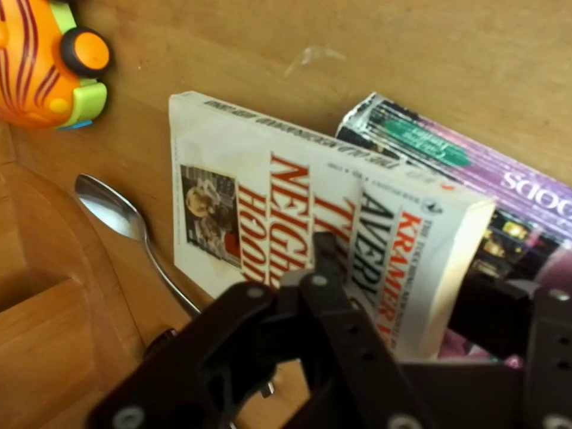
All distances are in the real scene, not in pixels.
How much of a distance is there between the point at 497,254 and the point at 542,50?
70mm

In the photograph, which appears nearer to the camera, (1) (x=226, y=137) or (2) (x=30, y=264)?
(1) (x=226, y=137)

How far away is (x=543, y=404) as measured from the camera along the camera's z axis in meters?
0.072

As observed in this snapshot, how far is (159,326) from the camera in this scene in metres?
0.369

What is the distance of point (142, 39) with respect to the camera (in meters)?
0.257

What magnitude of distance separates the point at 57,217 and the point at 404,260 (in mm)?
326

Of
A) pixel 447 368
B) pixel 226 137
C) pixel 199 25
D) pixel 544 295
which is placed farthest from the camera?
pixel 199 25

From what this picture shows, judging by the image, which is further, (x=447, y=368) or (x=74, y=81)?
(x=74, y=81)

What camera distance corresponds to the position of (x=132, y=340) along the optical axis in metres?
0.393

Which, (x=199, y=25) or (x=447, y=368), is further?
(x=199, y=25)

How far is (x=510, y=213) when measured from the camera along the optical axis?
14.4cm

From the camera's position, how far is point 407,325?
0.148 metres

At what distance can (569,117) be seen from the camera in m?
0.148

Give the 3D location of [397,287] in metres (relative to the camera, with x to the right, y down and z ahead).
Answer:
(0.037, 0.025, 0.146)

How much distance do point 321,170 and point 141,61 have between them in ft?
0.542

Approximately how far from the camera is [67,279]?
1.305 ft

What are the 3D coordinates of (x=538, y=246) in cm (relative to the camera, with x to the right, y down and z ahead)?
(8.1, 1.0, 13.9)

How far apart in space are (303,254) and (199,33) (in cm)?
13.4

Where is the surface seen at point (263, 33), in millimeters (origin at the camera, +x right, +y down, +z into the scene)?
(-11, -85, 207)

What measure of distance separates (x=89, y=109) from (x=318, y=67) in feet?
0.552

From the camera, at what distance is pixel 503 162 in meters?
0.162

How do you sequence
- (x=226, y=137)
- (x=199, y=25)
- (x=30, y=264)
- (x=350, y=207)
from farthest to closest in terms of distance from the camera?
(x=30, y=264) > (x=199, y=25) > (x=226, y=137) > (x=350, y=207)

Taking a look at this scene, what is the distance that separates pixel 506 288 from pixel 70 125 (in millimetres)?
279
